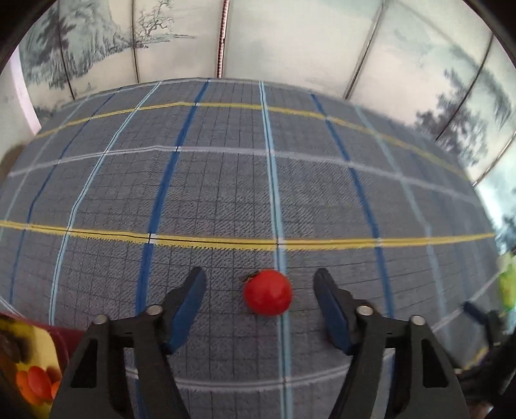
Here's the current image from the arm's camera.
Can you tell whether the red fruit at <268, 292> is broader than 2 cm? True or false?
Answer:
True
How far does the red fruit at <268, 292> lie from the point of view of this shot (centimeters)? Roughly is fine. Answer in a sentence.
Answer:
The camera is 11 cm from the red fruit at <268, 292>.
